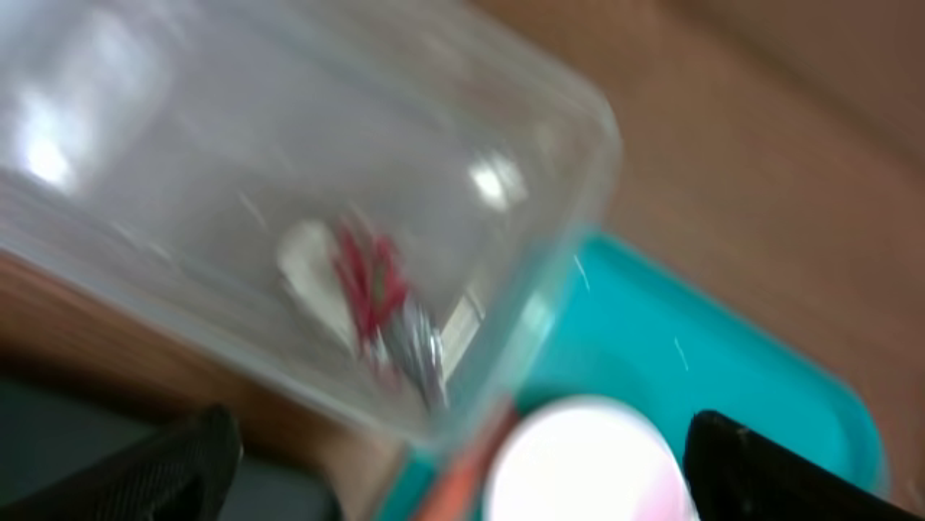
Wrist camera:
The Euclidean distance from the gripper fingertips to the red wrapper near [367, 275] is 0.213m.
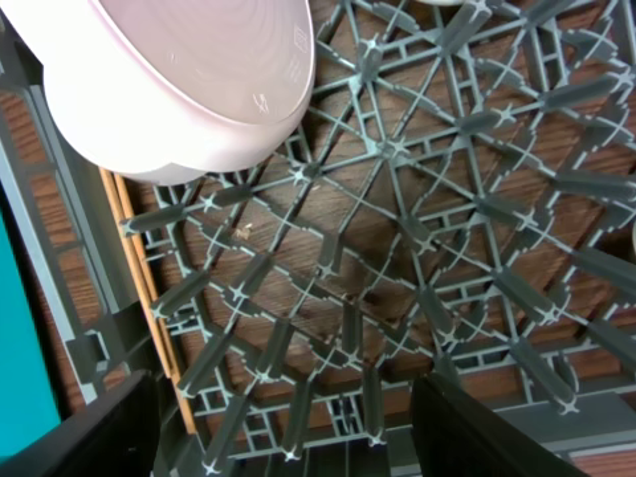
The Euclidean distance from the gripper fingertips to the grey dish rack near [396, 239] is 0.229m.
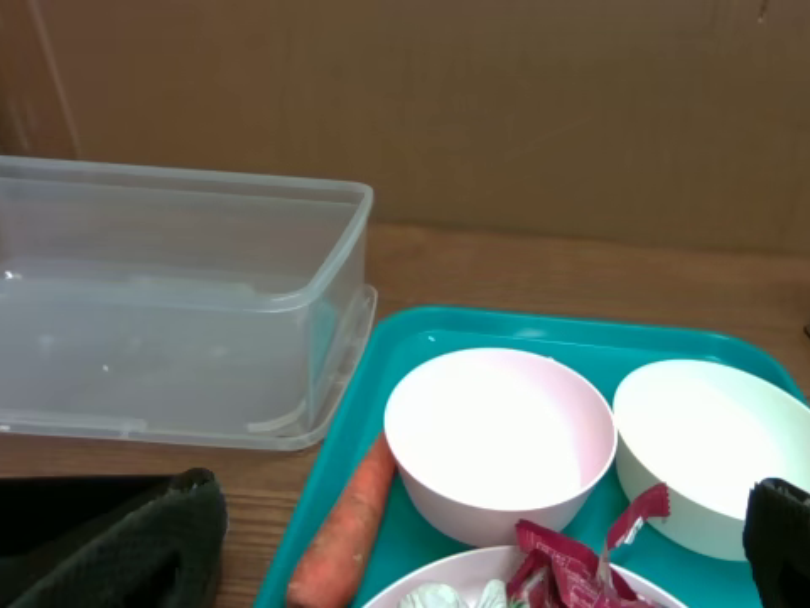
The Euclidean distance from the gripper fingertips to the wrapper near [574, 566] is 0.153m.
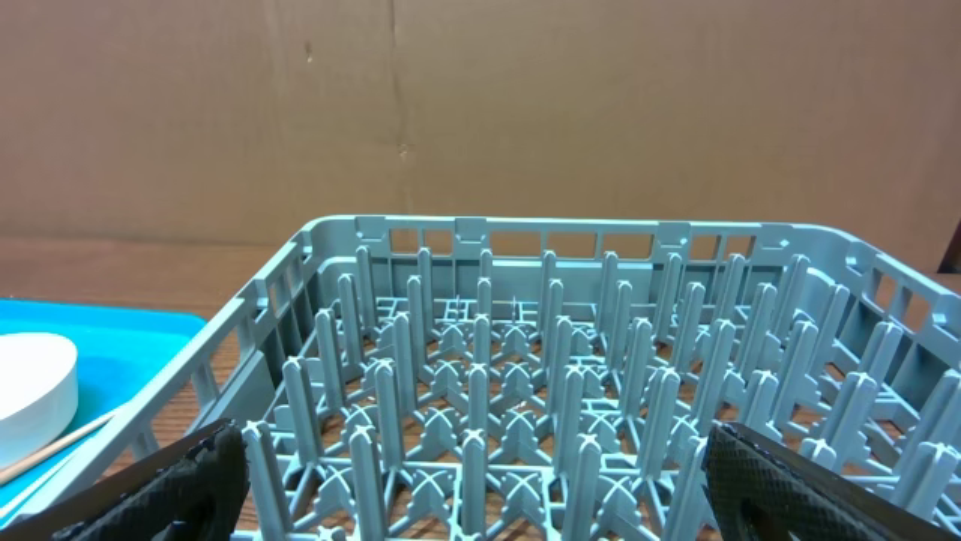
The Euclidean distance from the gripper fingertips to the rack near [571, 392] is 0.185m.
